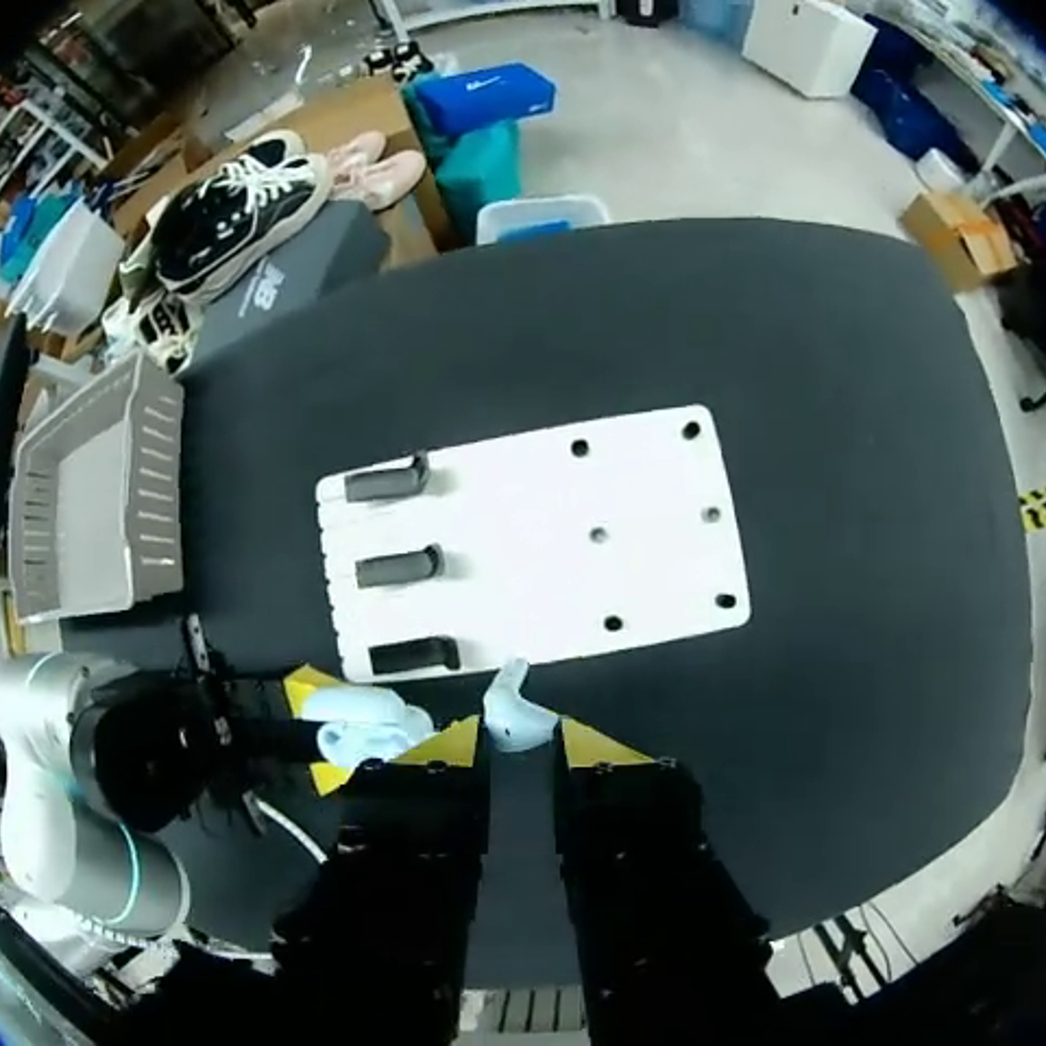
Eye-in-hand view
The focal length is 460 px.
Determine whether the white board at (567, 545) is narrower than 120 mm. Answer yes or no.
no
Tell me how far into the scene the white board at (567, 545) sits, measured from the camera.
About 30.8 cm from the camera.
